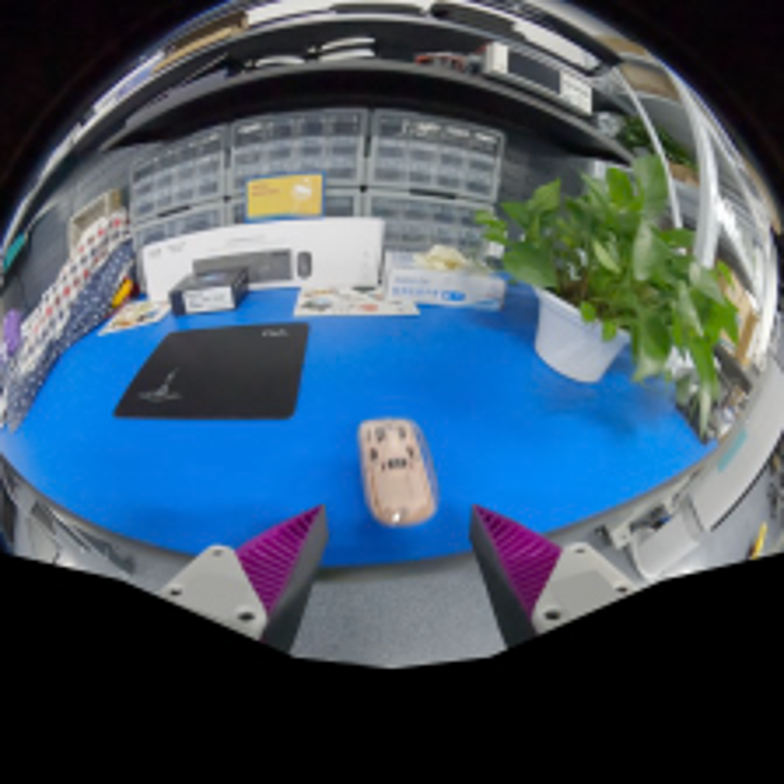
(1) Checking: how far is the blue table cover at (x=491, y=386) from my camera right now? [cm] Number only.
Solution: 37.1
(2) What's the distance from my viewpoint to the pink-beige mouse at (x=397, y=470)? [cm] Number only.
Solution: 23.8
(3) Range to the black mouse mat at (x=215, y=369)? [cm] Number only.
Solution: 34.8
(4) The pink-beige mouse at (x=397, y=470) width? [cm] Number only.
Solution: 5.7
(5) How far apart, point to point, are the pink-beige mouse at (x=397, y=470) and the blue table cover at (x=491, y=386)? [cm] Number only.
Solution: 19.2
